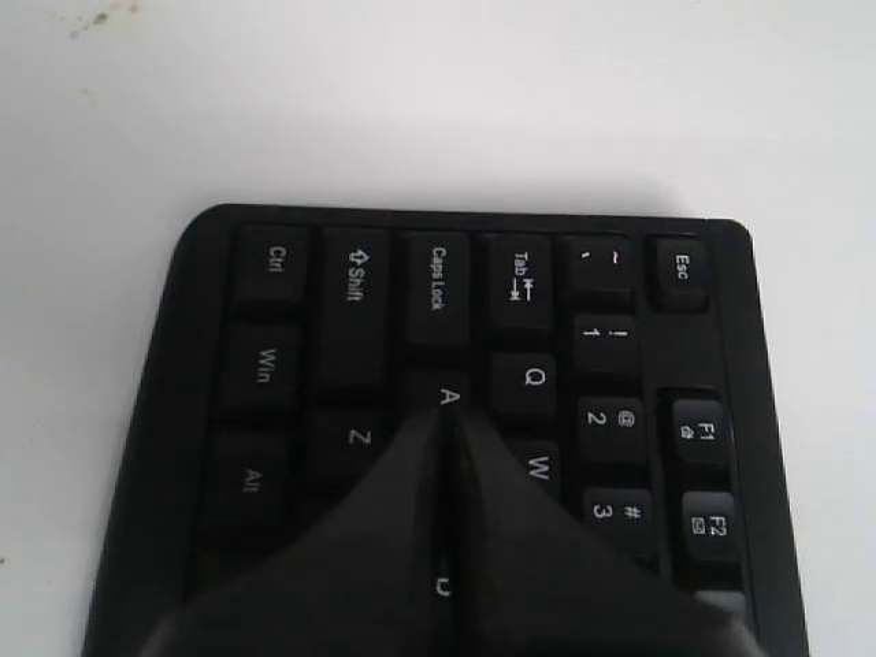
[INFO] the keyboard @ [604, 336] horizontal offset from tool tip: Right 4 centimeters
[INFO] the keyboard approach depth from fingertips: 4 centimeters
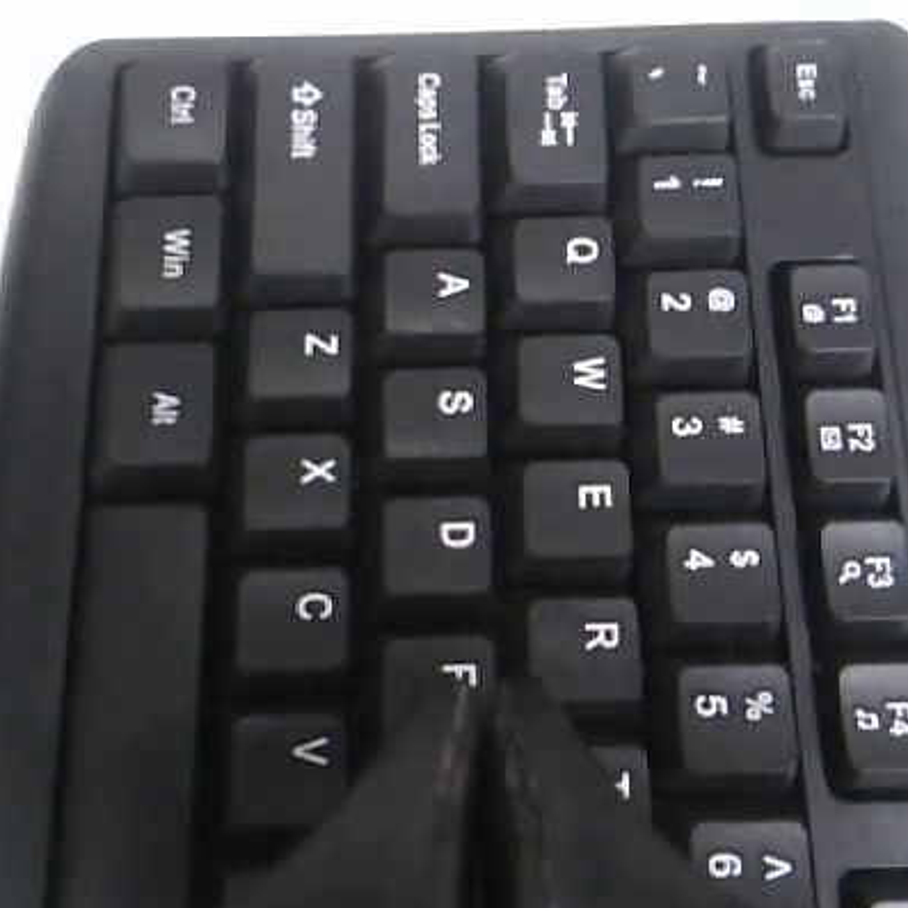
[INFO] the keyboard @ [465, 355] approach depth from fingertips: 6 centimeters
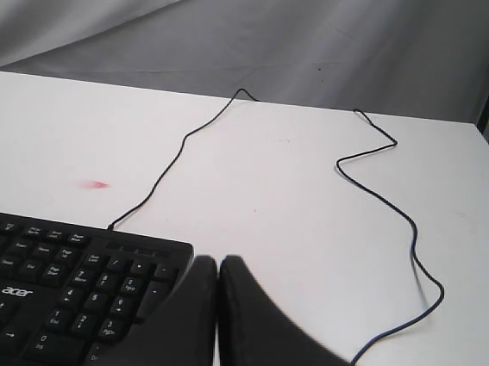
[INFO] the keyboard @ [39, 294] approach depth from fingertips: 15 centimeters
